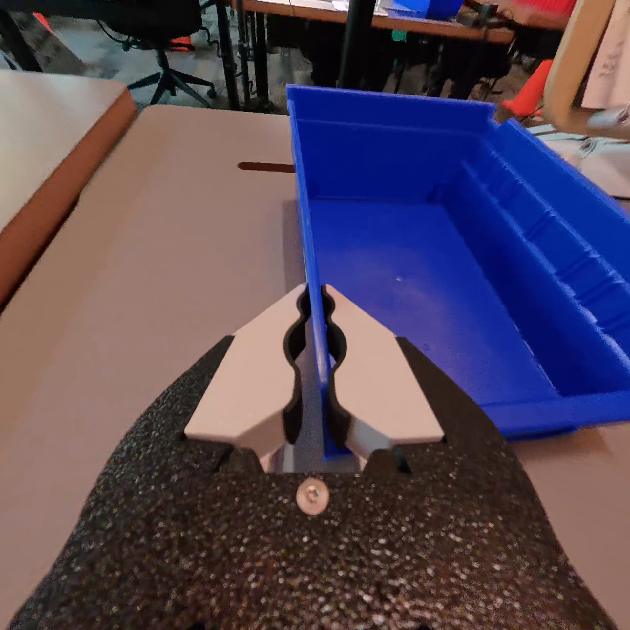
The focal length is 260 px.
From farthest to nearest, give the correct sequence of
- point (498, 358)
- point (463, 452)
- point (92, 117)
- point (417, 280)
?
point (92, 117) → point (417, 280) → point (498, 358) → point (463, 452)

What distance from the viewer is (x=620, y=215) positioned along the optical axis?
173mm

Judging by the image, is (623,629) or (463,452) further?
(623,629)

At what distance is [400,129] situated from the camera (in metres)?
0.28

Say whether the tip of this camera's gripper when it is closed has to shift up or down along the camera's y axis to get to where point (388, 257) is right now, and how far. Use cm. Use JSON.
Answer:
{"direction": "up", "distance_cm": 4.6}

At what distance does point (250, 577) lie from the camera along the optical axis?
0.04 m

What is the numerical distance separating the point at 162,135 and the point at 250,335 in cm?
42.0

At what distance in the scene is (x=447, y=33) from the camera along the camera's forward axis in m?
1.13

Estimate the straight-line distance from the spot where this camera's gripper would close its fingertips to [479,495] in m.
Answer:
0.12

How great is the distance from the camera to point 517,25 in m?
1.22

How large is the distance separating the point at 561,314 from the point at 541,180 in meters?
0.11

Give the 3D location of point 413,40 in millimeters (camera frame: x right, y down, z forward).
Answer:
(455, -1263, 1216)

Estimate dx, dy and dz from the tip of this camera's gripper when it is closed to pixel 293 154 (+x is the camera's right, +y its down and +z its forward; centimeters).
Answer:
(-1.6, -10.8, 4.9)

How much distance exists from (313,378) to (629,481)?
0.736 ft

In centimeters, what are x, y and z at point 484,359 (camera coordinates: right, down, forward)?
(14.0, 3.7, 21.8)

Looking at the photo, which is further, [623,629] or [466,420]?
[623,629]

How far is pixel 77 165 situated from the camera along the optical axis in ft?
0.94

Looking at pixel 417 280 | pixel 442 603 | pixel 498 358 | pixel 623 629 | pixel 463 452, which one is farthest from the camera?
pixel 417 280

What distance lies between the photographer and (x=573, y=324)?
0.20 metres

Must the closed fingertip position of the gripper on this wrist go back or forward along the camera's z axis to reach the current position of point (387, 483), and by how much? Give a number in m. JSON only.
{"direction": "back", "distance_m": 0.101}

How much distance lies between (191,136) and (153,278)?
0.27 m

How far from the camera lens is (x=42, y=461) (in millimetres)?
152

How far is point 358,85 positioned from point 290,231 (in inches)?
21.58

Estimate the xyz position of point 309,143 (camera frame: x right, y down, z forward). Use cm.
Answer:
(-0.6, -18.1, 27.9)

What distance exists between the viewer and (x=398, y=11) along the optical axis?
3.841 ft

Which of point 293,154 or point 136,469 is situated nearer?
point 136,469

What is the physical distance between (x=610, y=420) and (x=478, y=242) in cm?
20.0
